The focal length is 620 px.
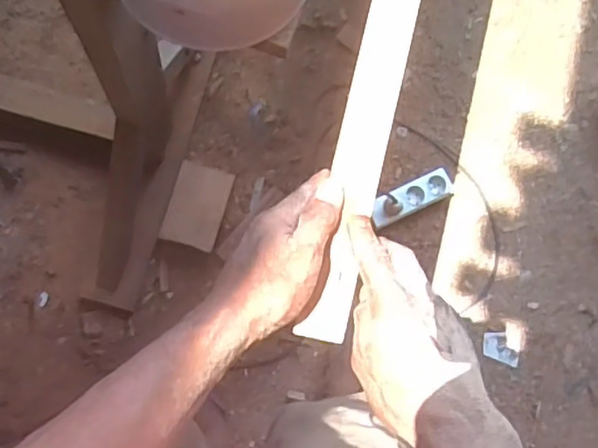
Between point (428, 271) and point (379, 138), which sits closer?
point (379, 138)

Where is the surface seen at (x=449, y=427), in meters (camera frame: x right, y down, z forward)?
(0.088, 0.119, 0.360)

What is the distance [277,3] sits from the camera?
1.686 ft

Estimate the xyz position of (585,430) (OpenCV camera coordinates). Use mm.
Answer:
(599, 431, 1288)

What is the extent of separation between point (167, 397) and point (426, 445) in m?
0.15

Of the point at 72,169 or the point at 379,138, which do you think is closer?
the point at 379,138

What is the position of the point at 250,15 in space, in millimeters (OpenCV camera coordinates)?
(-40, -171, 504)

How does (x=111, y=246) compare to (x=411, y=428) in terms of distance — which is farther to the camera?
(x=111, y=246)

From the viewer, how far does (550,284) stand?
130.6 centimetres

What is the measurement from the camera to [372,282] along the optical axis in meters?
0.41

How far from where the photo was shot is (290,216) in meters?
0.45

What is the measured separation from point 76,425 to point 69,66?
106.4cm

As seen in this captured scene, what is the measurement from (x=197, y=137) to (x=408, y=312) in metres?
0.94

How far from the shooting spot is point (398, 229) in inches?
51.85

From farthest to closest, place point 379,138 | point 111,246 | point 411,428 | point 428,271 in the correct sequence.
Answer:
point 428,271 > point 111,246 > point 379,138 > point 411,428

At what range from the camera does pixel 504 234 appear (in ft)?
4.43

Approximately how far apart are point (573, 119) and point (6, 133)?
3.890 ft

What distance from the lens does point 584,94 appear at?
1.34m

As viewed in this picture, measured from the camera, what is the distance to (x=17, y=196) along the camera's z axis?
3.973 feet

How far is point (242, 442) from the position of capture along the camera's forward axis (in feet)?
3.92

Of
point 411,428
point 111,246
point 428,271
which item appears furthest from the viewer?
point 428,271

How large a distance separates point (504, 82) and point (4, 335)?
115.9cm

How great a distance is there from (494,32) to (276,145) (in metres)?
0.57
